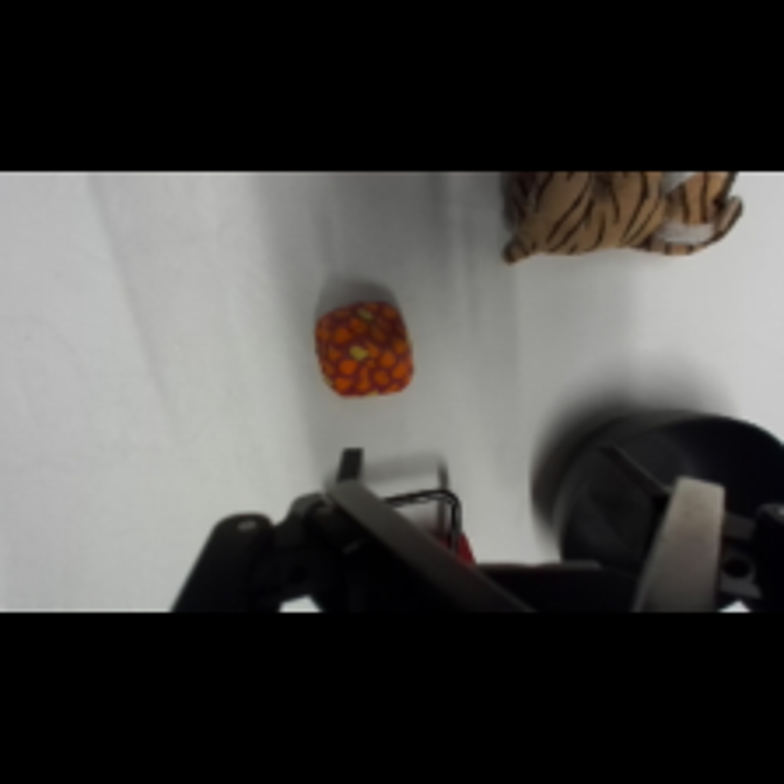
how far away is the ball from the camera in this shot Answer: 0.258 m
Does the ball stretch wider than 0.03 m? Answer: Yep
